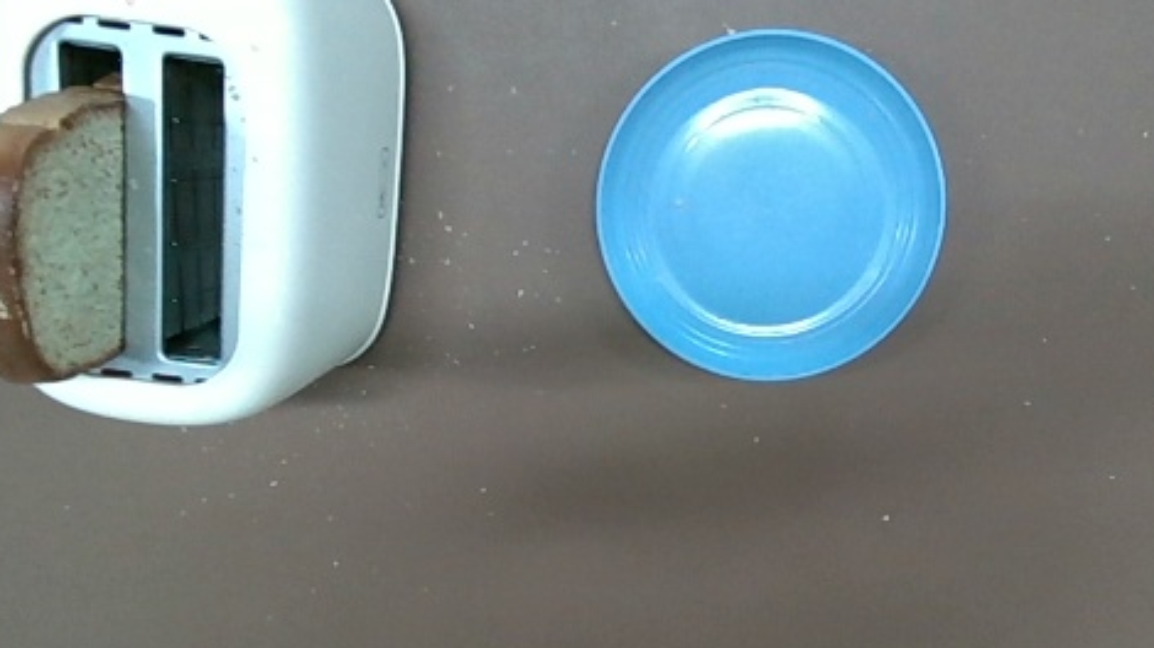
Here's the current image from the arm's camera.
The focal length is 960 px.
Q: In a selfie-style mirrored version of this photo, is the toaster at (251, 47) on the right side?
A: yes
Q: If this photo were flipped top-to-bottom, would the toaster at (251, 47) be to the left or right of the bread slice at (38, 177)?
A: right
